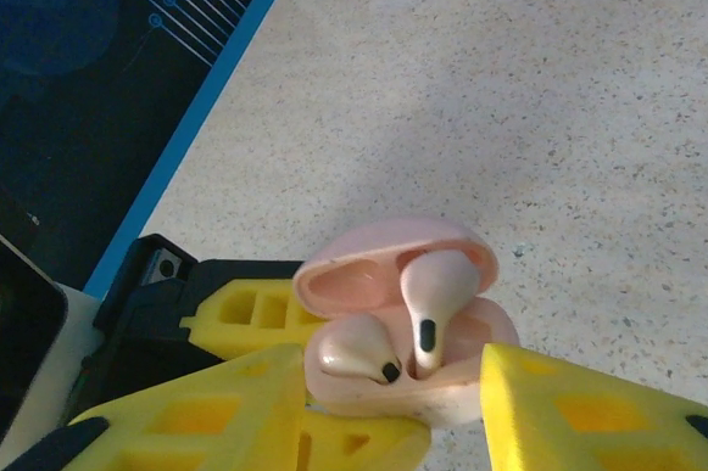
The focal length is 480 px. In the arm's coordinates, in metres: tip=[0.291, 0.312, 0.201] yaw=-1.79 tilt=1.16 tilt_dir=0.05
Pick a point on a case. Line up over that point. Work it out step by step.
Case: at (408, 401)
Where the gripper would land: (408, 375)
Gap right in the image ≈ -0.002 m
Gap up in the image ≈ -0.004 m
Image right, in the arm's axes = (cos(yaw), sin(yaw)) = (cos(-1.79), sin(-1.79)) = (-0.217, -0.976)
Image up, in the arm's axes = (-sin(yaw), cos(yaw)) = (0.976, -0.217)
Move = gap right × image right + gap up × image up = -0.002 × (-0.217, -0.976) + (-0.004) × (0.976, -0.217) = (-0.003, 0.003) m
Goal = tip + move = (0.291, 0.312) + (-0.003, 0.003) = (0.288, 0.315) m
Distance to move = √((-0.003)² + 0.003²) = 0.004 m
Already lined up (within 0.02 m)? 0.004 < 0.02, so yes
